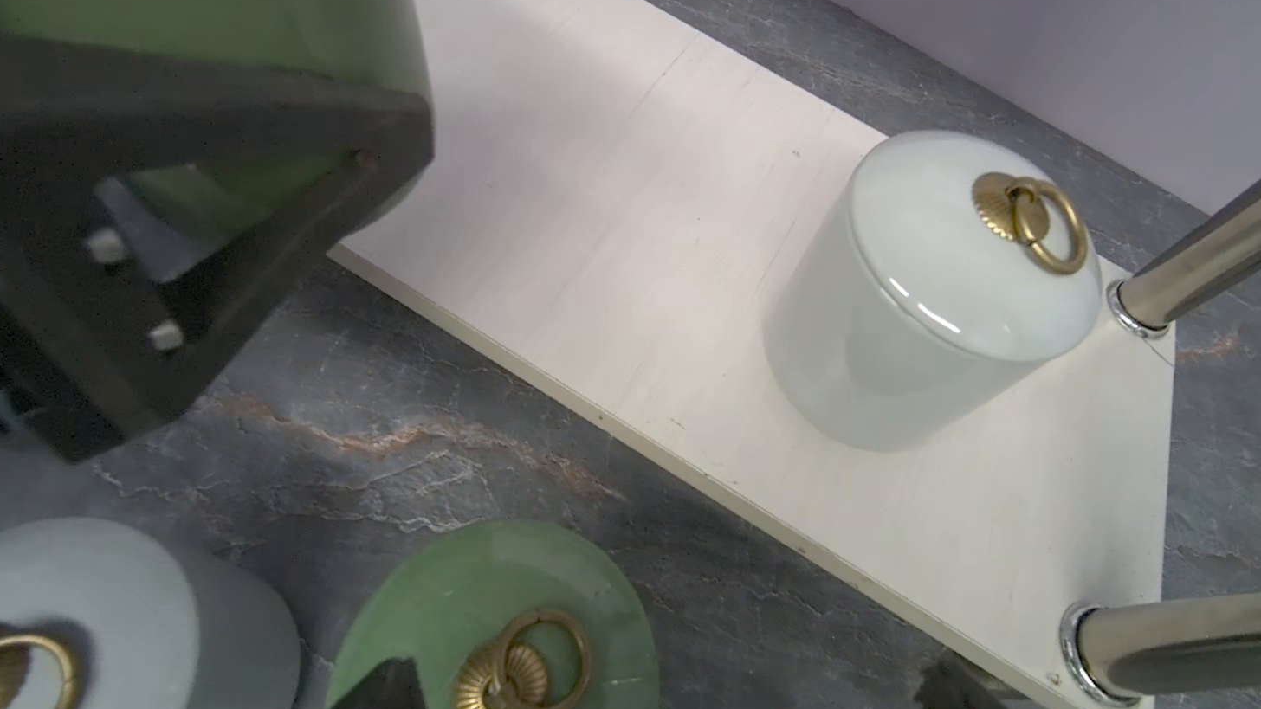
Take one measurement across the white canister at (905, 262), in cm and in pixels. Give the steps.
Actual span ≈ 7.1 cm
Opposite edges: (852, 176), (989, 398)
Span in pixels = √((989 - 852)² + (398 - 176)²) = 261 px
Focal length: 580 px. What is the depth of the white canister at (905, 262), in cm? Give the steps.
Distance from the camera = focal length × actual span / span in pixels = 580 × 7.1 / 261 = 15.8 cm
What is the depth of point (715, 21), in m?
0.420
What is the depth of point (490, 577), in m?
0.148
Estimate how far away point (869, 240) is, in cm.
15.4
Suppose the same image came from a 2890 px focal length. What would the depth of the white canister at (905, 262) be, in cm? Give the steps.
Distance from the camera = focal length × actual span / span in pixels = 2890 × 7.1 / 261 = 78.6 cm
